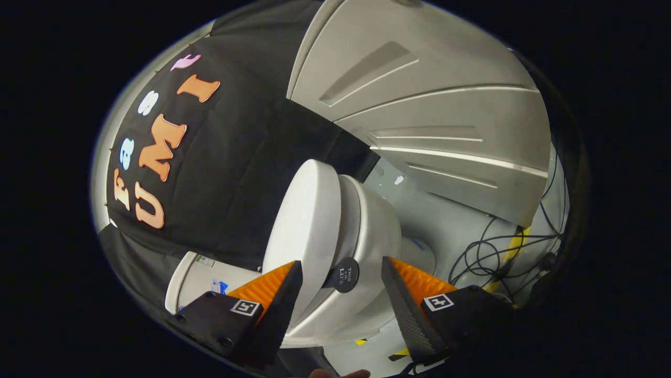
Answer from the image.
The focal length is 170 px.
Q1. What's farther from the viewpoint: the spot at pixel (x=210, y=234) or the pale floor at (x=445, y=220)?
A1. spot at pixel (x=210, y=234)

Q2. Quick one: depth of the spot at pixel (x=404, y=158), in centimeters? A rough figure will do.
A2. 38

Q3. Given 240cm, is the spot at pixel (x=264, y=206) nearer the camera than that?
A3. yes

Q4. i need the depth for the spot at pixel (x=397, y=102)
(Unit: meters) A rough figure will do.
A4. 0.18

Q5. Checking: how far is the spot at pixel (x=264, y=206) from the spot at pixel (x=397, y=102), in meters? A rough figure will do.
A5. 1.07

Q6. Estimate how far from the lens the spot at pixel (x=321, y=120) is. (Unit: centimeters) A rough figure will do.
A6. 96

